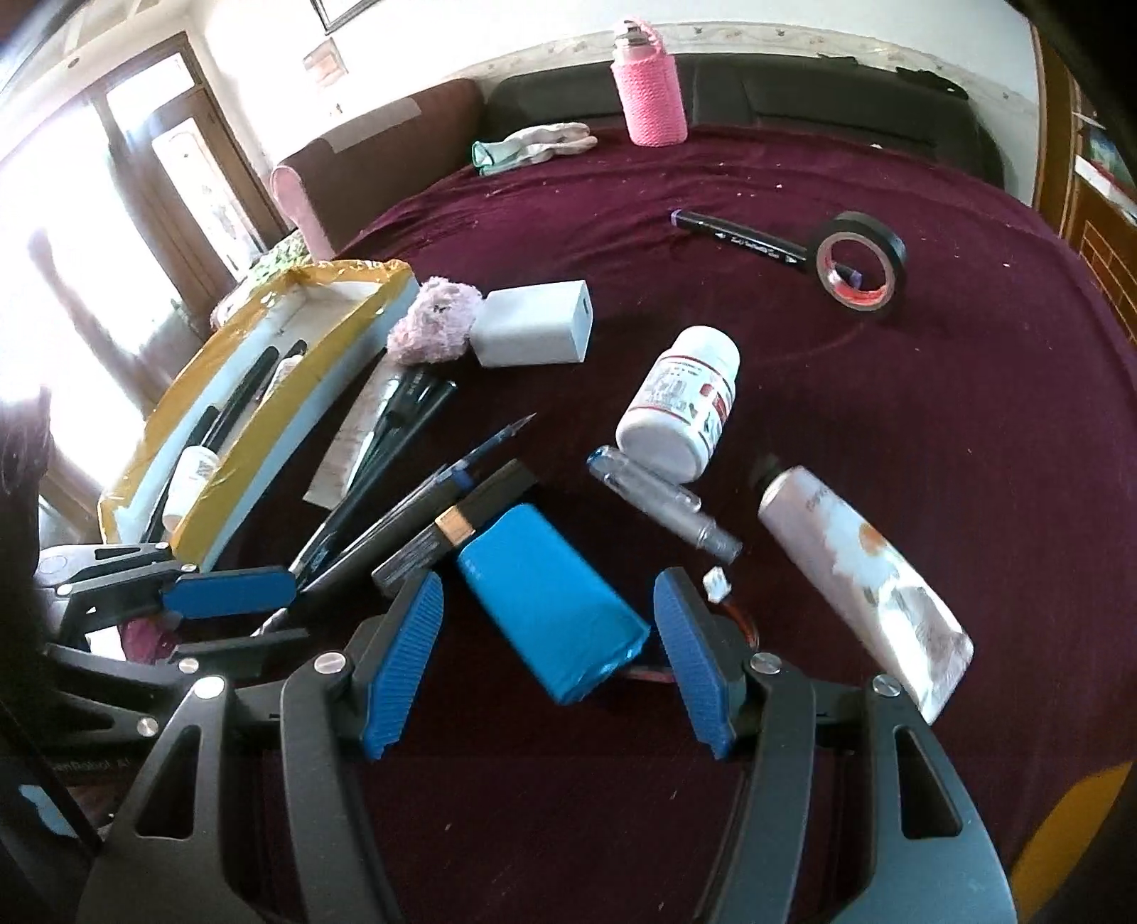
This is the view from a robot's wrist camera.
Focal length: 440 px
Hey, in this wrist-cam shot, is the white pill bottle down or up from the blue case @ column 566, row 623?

Up

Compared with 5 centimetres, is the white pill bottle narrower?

Yes

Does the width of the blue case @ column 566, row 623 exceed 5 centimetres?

No

